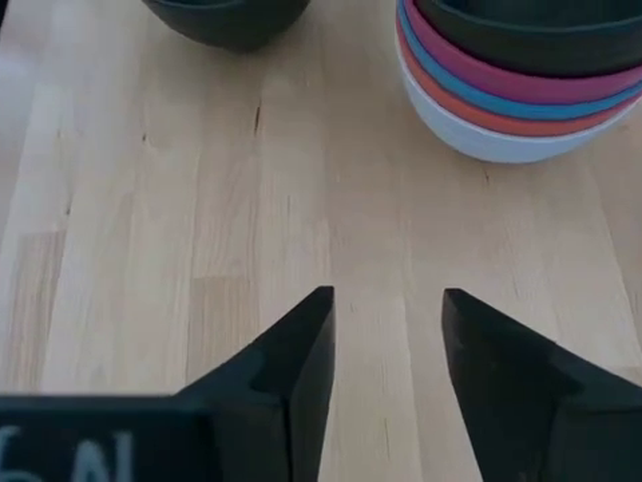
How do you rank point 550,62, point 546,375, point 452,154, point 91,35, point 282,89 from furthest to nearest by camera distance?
point 91,35 → point 282,89 → point 452,154 → point 550,62 → point 546,375

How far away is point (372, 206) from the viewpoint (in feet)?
0.987

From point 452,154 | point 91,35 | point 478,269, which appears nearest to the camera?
point 478,269

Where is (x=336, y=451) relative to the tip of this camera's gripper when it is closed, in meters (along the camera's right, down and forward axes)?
(-0.009, 0.105, 0.144)

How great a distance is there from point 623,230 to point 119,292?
342 mm

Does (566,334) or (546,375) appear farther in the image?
(566,334)

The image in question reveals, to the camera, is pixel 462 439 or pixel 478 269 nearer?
pixel 462 439

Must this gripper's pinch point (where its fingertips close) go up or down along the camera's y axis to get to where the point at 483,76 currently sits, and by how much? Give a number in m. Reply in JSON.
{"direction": "up", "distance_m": 0.095}

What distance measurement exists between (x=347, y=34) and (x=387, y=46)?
0.117 feet

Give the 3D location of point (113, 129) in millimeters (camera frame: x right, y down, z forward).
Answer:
(-163, -88, 350)

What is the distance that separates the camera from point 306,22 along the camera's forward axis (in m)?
0.363

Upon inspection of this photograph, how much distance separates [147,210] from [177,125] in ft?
0.240

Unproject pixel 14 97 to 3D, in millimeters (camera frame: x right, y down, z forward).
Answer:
(-254, -119, 373)

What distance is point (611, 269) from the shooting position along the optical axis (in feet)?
0.872

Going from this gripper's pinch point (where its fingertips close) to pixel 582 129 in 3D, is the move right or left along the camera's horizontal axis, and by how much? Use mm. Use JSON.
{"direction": "right", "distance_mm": 119}

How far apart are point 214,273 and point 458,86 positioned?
19.3 cm

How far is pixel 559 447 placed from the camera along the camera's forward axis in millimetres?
58

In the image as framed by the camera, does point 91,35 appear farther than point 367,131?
Yes

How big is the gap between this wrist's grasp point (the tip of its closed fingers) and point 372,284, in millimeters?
176

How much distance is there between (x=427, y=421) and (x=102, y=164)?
296mm

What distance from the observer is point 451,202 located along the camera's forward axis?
0.295 m

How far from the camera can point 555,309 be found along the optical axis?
0.861 feet

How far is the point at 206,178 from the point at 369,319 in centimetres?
15.8

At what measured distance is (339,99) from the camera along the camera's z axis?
13.13 inches

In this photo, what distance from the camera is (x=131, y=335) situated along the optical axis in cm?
29.1

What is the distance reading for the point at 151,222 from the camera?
1.042 feet

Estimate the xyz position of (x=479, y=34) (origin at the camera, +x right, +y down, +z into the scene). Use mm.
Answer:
(67, -87, 178)
